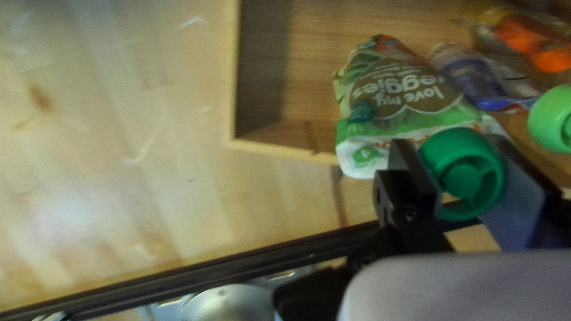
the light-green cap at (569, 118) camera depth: 182mm
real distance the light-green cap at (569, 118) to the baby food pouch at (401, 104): 78mm
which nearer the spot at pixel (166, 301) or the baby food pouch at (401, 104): the baby food pouch at (401, 104)
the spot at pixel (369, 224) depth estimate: 392mm
